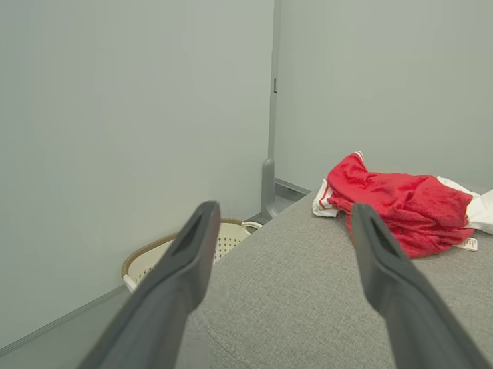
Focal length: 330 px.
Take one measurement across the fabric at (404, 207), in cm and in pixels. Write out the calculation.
Physical size ≈ 20.2 cm
Opposite edges: (331, 171), (466, 238)
Apparent size = sqrt((466 - 331)^2 + (238 - 171)^2) = 151 px
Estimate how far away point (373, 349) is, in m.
0.27
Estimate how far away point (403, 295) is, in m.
0.07
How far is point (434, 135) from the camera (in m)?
0.84
